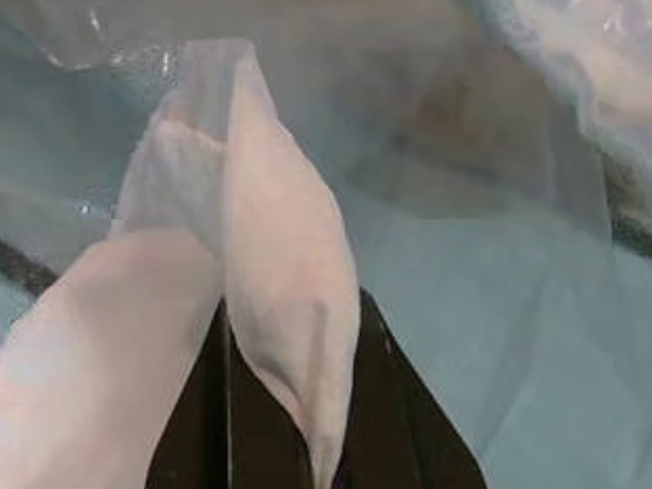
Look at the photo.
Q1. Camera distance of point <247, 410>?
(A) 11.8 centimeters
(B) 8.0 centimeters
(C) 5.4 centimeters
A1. (B) 8.0 centimeters

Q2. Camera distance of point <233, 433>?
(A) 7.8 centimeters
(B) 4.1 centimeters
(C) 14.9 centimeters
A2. (A) 7.8 centimeters

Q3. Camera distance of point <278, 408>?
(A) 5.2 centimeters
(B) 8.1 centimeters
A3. (B) 8.1 centimeters

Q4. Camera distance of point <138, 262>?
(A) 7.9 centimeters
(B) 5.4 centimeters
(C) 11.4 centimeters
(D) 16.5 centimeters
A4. (C) 11.4 centimeters

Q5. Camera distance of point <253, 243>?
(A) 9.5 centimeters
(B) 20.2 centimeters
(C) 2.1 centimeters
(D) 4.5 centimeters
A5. (A) 9.5 centimeters

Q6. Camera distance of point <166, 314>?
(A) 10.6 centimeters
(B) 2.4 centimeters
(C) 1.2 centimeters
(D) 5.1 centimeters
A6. (A) 10.6 centimeters

